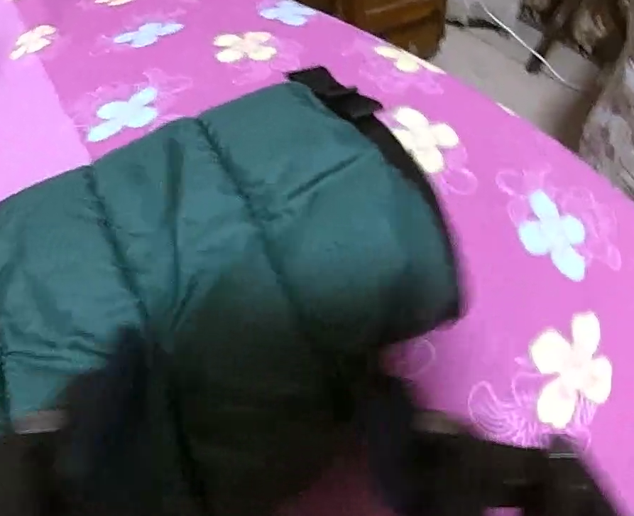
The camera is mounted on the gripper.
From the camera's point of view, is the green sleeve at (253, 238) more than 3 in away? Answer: Yes
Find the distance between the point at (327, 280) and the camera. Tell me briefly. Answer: It's about 4.6 in away.
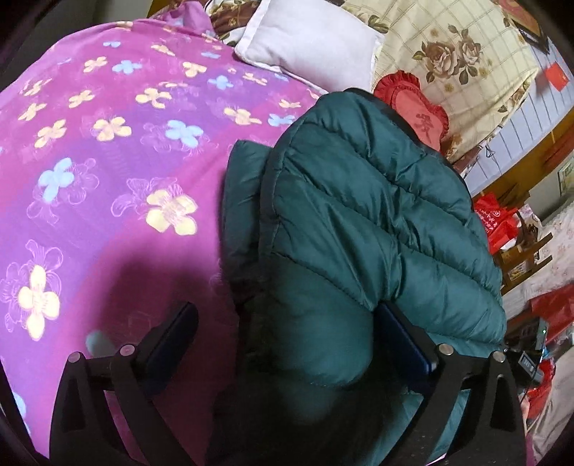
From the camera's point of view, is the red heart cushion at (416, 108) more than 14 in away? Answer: Yes
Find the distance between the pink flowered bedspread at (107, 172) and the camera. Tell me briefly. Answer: It's about 4.6 in away.
